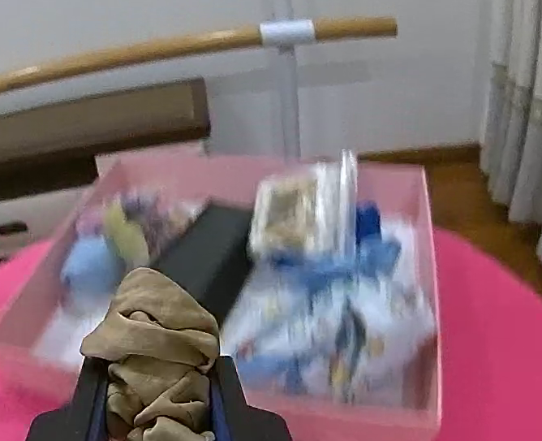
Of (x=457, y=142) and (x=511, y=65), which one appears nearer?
(x=511, y=65)

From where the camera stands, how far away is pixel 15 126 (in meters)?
1.401

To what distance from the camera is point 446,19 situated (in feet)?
5.126

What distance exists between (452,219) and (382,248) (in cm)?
143.9

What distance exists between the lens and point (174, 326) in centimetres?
11.2

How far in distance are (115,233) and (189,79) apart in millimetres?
1291

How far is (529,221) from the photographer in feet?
4.963

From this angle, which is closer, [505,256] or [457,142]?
[505,256]

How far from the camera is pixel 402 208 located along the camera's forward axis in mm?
438

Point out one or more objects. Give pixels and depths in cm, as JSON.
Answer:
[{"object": "tan stocking", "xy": [161, 365], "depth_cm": 10.2}]

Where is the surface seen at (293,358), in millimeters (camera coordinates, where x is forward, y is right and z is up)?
(286, 15, -79)

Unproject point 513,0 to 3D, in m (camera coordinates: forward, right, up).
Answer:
(1.343, 0.796, 0.678)

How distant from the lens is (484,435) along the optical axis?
274mm

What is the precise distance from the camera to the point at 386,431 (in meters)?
0.245

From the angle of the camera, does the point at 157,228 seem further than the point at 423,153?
No

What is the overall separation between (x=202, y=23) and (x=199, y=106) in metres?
0.296

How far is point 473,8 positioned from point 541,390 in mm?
1600

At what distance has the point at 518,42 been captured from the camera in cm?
130.2
